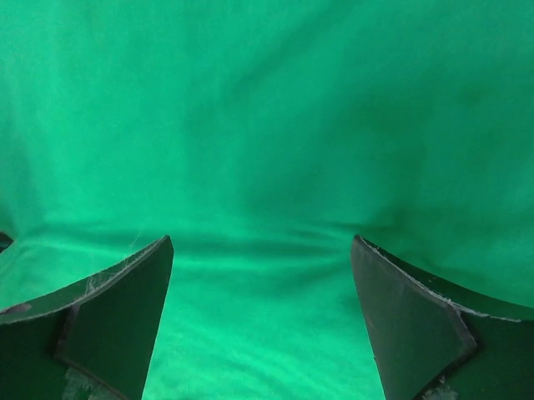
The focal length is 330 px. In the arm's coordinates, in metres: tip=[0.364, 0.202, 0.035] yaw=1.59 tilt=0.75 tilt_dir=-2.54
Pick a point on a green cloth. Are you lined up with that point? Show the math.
Green cloth: pixel (262, 132)
Going straight down, the gripper lands at: (279, 232)
Error right in the picture ≈ -0.009 m
Error up in the picture ≈ 0.049 m
Picture right, in the arm's axes = (cos(yaw), sin(yaw)) = (cos(1.59), sin(1.59)) = (-0.019, 1.000)
Picture up, in the arm's axes = (-sin(yaw), cos(yaw)) = (-1.000, -0.019)
Move = error right × picture right + error up × picture up = -0.009 × (-0.019, 1.000) + 0.049 × (-1.000, -0.019) = (-0.049, -0.010) m
Goal = tip + move = (0.364, 0.202) + (-0.049, -0.010) = (0.315, 0.192) m
Length of the move = √((-0.049)² + (-0.010)²) = 0.050 m
Lined up (within 0.02 m)? 0.050 ≥ 0.02, so no
